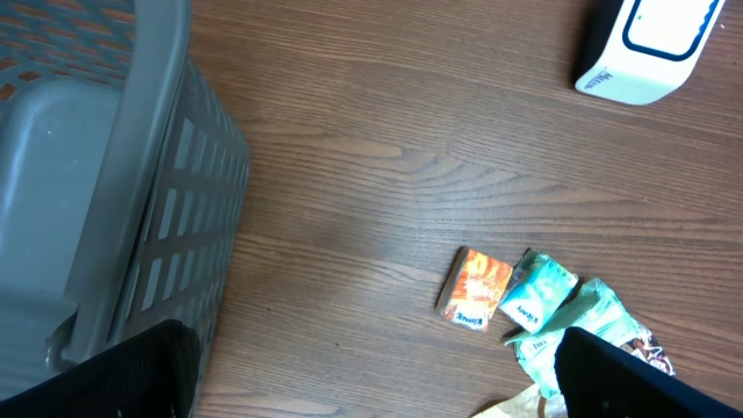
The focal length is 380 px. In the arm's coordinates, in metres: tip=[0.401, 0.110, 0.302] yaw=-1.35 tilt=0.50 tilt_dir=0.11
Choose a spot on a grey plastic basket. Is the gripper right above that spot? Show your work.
Grey plastic basket: at (124, 164)
Where the gripper would land: (354, 254)
Offset right in the image ≈ -0.075 m
Offset up in the image ≈ 0.049 m
Image right, in the arm's axes = (cos(yaw), sin(yaw)) = (cos(-1.35), sin(-1.35)) = (0.219, -0.976)
Image up, in the arm's axes = (-sin(yaw), cos(yaw)) = (0.976, 0.219)
Move = offset right · image right + offset up · image up = -0.075 · (0.219, -0.976) + 0.049 · (0.976, 0.219) = (0.031, 0.084) m
New position = tip + move = (0.401, 0.110) + (0.031, 0.084) = (0.432, 0.194) m
Length of the move = √(0.031² + 0.084²) = 0.090 m
Lined up (within 0.02 m)? 0.090 ≥ 0.02, so no
